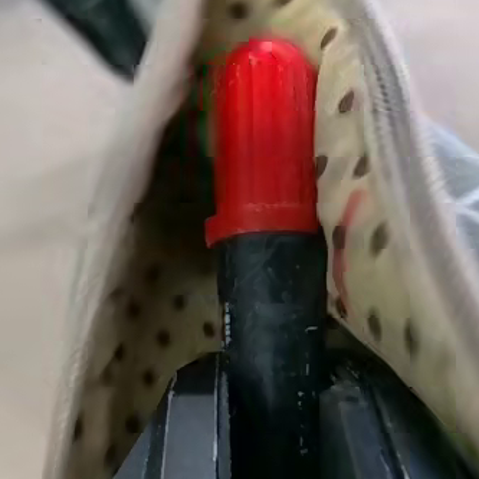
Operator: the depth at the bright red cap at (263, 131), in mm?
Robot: 88 millimetres
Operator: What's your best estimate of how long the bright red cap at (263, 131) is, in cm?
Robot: 3 centimetres
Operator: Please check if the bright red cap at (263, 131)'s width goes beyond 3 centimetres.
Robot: no
